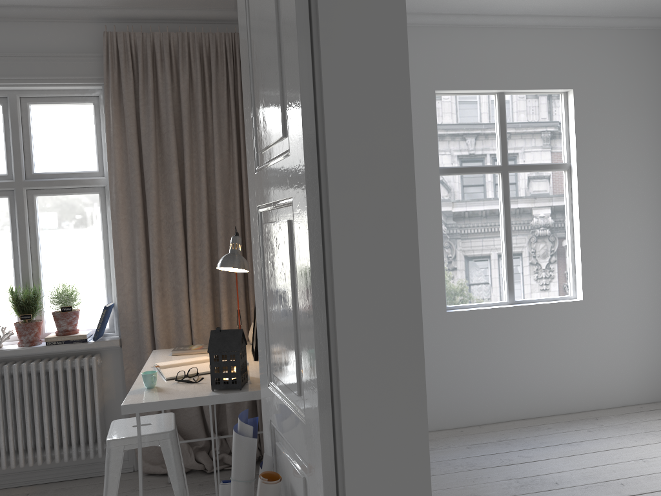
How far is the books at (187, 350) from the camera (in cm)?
314.7
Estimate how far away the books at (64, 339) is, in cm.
343.4
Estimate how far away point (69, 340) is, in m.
3.430
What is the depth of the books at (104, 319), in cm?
347.2
